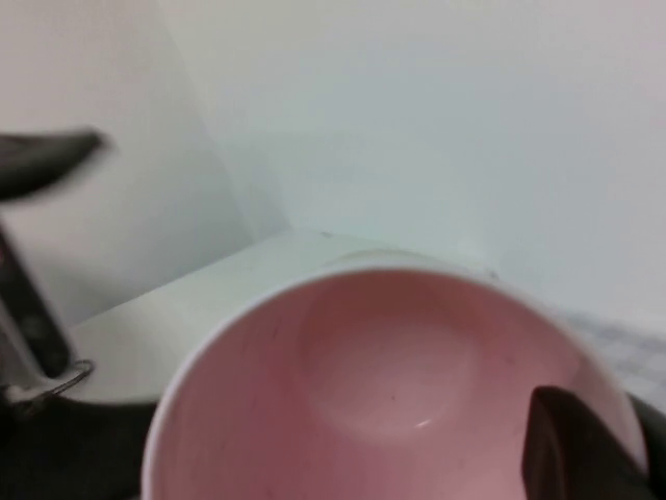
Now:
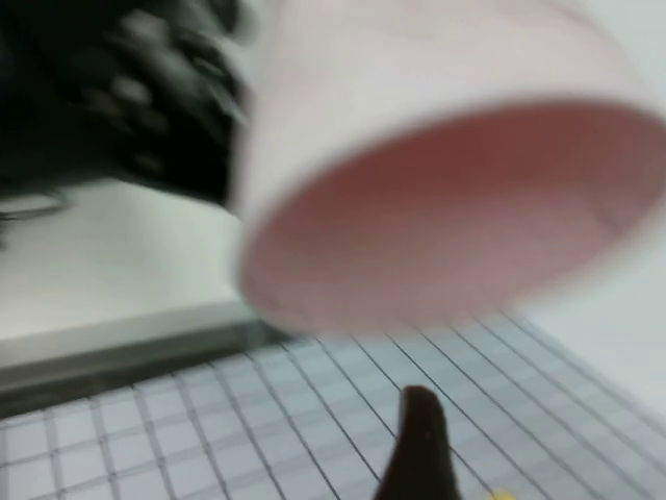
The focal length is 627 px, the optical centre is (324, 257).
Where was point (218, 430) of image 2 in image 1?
out of view
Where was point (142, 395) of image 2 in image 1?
out of view
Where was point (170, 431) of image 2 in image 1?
out of view
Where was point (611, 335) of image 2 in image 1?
[652, 289]
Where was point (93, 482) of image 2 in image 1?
out of view
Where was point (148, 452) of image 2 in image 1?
out of view
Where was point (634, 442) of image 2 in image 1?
out of view
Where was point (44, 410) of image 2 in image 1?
out of view
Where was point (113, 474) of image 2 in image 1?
out of view
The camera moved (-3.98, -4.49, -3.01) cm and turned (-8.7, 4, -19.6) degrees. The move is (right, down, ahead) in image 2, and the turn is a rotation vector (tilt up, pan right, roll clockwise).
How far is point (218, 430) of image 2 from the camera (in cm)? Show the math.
Same point in image 1: out of view, so can't triangulate
Estimated depth: about 56.2 cm
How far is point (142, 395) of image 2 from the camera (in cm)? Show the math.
Same point in image 1: out of view, so can't triangulate
Estimated depth: about 59.9 cm
